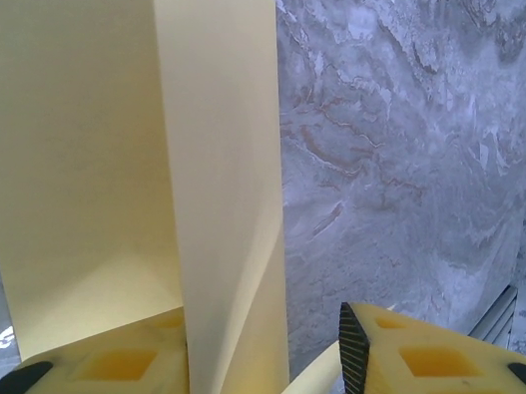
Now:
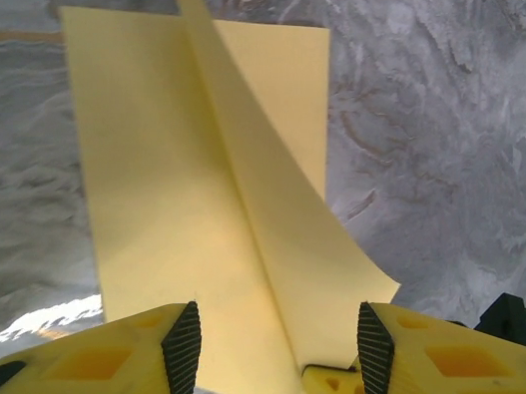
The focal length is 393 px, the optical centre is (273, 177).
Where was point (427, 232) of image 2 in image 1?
[397, 238]
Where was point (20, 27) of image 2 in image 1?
out of view
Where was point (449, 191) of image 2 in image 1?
[418, 194]
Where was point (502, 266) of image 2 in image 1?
[472, 260]
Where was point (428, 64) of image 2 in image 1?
[393, 68]
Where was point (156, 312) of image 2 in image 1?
on the gripper
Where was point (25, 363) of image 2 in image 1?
on the gripper
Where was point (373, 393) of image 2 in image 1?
on the gripper
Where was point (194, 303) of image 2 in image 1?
on the gripper
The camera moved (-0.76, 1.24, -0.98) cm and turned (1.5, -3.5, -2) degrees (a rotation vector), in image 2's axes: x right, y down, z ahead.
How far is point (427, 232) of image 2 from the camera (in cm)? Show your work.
In image 1: (397, 238)
Lens distortion: small
Corrected for the turn = (397, 238) rotated by (-1.5, 3.5, 2) degrees = (422, 255)
Parallax in y = 255 − 232 = 23 px
Pixels from centre = 255 − 177 = 78 px
Depth = (focal length × move down − pixels from centre × move ahead) ÷ parallax = (393 × 1.24 − 78 × (-0.98)) ÷ 23 = (487.32 − (-76.44)) ÷ 23 = 563.76 ÷ 23 = 24.5 cm
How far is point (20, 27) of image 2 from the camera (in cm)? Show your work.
In image 1: out of view, so can't triangulate
Depth by eye ≈ 8.8 cm
